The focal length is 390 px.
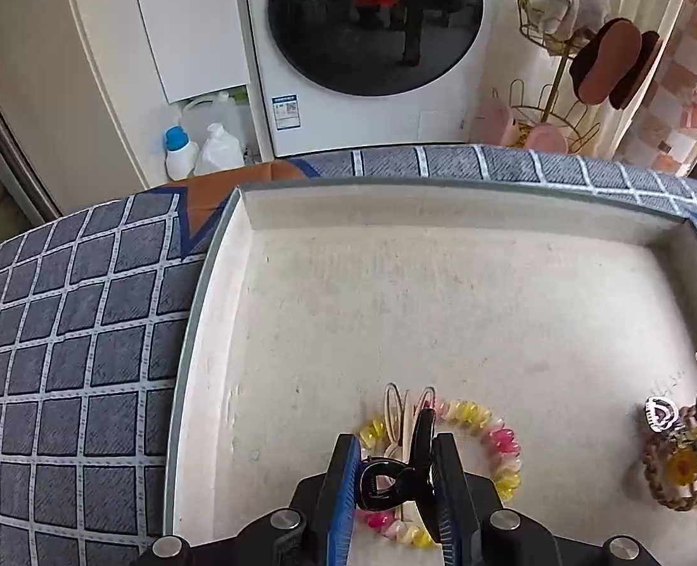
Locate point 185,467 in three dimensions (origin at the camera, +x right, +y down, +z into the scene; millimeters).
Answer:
(-66, 69, 132)

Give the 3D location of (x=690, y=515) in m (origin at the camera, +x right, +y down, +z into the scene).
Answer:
(0.171, 0.110, 0.112)

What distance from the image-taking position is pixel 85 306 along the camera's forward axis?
0.708 feet

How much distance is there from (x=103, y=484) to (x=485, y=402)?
0.640ft

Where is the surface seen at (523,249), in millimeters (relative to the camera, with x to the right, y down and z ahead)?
(101, -22, 212)

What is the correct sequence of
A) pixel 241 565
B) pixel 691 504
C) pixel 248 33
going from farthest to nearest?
pixel 248 33 → pixel 691 504 → pixel 241 565

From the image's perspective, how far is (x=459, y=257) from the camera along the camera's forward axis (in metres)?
0.210

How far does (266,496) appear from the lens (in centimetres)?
14.5

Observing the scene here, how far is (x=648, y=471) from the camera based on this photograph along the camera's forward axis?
4.91 inches

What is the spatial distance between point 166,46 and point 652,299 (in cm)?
109.5

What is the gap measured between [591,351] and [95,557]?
27.9 cm

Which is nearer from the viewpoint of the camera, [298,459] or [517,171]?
[298,459]

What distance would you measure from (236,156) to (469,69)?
65.3cm

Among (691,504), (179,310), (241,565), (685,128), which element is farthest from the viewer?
(685,128)

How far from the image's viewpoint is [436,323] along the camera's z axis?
0.187 metres

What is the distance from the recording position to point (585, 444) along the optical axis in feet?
0.472

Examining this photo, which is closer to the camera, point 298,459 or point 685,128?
point 298,459

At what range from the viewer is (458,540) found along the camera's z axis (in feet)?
0.202

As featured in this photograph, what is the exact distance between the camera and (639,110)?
58.0 cm

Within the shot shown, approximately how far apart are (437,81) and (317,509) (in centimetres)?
107.1

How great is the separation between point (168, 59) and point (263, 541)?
1102 millimetres

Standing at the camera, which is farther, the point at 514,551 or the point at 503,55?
the point at 503,55

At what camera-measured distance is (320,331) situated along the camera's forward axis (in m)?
0.189
